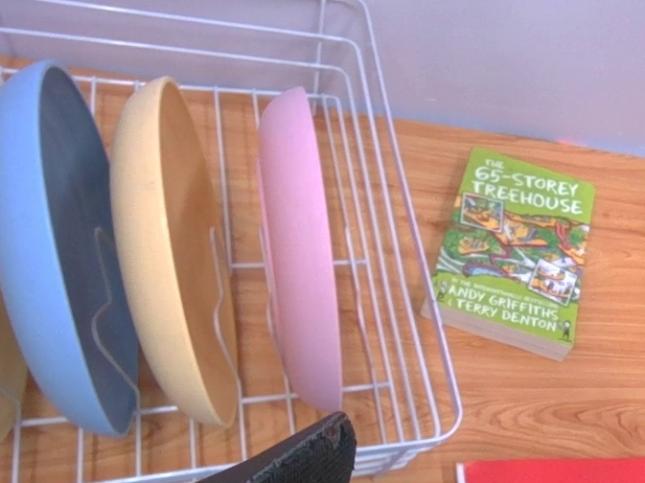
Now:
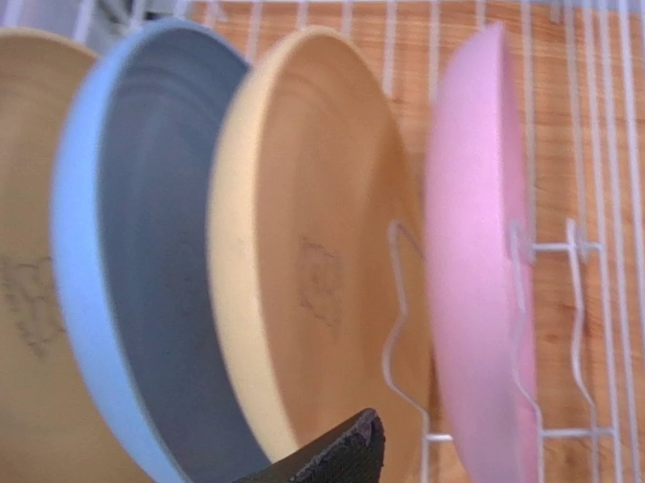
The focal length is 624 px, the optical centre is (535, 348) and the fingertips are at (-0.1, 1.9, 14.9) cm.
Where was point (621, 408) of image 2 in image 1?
[396, 377]
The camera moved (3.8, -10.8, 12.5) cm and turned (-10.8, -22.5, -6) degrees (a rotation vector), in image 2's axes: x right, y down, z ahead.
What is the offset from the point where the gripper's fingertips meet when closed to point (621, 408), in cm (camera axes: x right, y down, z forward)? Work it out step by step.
Same point in image 1: (396, 377)
Lens distortion: small
Corrected for the turn = (396, 377) rotated by (10.8, 22.5, 6) degrees = (649, 256)
Disparity in y = 256 - 408 = -152 px
Pixels from centre = 256 - 348 = -92 px
Depth = (focal length * move down - pixels from centre * move ahead) / disparity = (624 * (-10.8) - (-92) * 12.5) / (-152) = (-6739.2 - (-1150)) / (-152) = -5589.2 / (-152) = 36.8 cm
Right of the camera = (x - centre x) * depth / focal length = (621 - 535) * 36.8 / 624 = 5.1 cm
Down from the camera = (y - centre y) * depth / focal length = (408 - 348) * 36.8 / 624 = 3.5 cm
Offset = (right, down, depth) - fingertips = (5.1, 3.5, 36.8) - (-0.1, 1.9, 14.9) = (5.2, 1.6, 21.9) cm
Between the fingers? no
